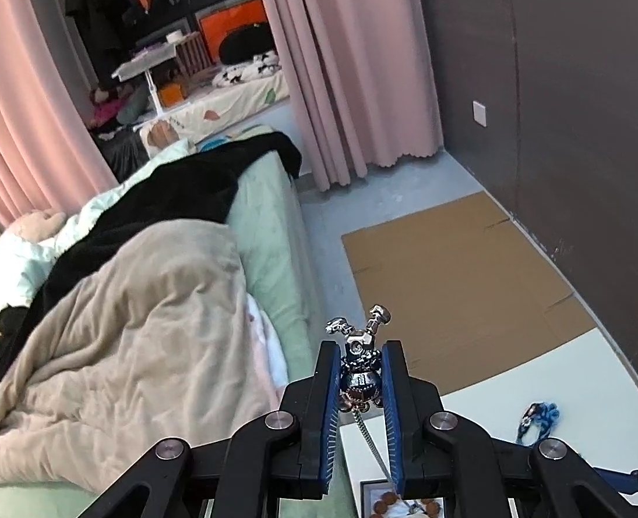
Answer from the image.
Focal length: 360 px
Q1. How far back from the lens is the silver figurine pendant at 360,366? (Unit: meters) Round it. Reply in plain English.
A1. Along the camera's viewing axis, the silver figurine pendant at 360,366 is 0.12 m out.

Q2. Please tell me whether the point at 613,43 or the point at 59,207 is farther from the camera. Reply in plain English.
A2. Measured from the camera, the farther of the point at 613,43 and the point at 59,207 is the point at 59,207.

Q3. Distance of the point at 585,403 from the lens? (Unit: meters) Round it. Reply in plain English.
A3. In this image, the depth of the point at 585,403 is roughly 0.38 m.

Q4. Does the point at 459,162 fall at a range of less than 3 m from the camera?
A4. Yep

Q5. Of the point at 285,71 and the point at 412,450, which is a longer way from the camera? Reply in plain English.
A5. Measured from the camera, the farther of the point at 285,71 and the point at 412,450 is the point at 285,71.

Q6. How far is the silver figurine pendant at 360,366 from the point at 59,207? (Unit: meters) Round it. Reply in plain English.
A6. The actual distance between the silver figurine pendant at 360,366 and the point at 59,207 is close to 2.11 m.

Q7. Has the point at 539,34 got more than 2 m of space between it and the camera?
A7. Nope

